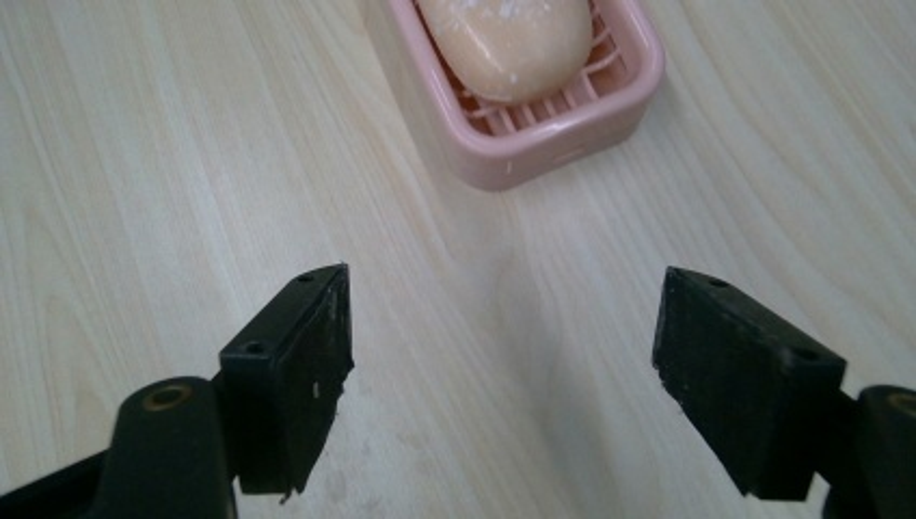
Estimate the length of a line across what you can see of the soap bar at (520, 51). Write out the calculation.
Actual size ≈ 5.2 cm
Endpoints: (441, 51), (588, 51)
Apparent size = 588 - 441 = 147 px
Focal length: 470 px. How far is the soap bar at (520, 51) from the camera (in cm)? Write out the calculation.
Depth = focal length × actual size / apparent size = 470 × 5.2 / 147 = 16.6 cm
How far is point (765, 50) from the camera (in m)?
0.20
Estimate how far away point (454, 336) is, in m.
0.19
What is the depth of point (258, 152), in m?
0.21
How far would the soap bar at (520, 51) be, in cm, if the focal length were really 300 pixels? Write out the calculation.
Depth = focal length × actual size / apparent size = 300 × 5.2 / 147 = 10.6 cm
